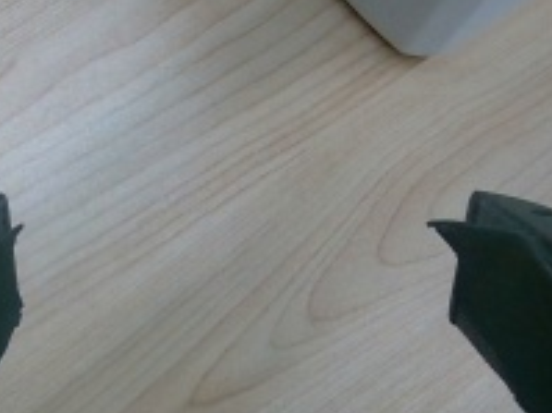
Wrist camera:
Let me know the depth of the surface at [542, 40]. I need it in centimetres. 23.8 centimetres
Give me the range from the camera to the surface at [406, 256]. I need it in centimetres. 20.8 centimetres
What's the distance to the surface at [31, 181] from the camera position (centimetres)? 19.5 centimetres
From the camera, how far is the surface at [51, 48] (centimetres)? 20.9 centimetres
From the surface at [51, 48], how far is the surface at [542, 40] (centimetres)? 17.8 centimetres
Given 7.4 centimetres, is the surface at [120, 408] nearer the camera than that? No
